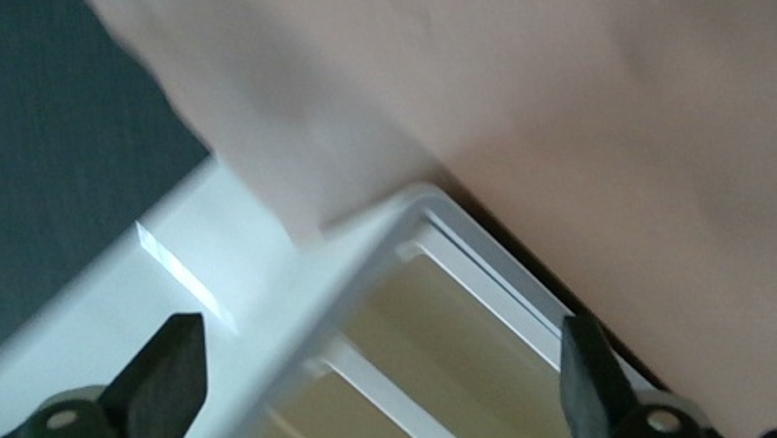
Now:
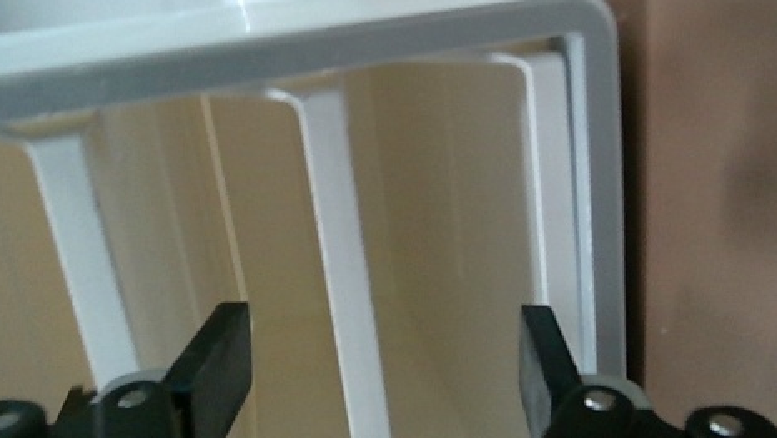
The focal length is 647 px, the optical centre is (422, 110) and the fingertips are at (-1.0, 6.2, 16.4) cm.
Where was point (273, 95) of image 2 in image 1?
[314, 372]
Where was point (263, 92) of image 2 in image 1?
[306, 375]
